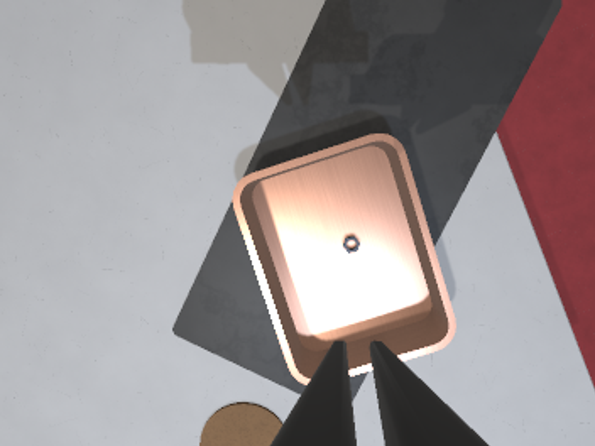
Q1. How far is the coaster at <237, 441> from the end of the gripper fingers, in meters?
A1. 0.386 m

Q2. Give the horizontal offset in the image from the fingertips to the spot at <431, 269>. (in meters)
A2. 0.084 m to the right

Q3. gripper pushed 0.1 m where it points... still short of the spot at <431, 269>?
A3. yes

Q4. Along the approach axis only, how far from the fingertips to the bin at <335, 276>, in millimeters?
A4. 278 mm

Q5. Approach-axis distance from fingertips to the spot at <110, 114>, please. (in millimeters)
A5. 283 mm

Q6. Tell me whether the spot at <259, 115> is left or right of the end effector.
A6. left

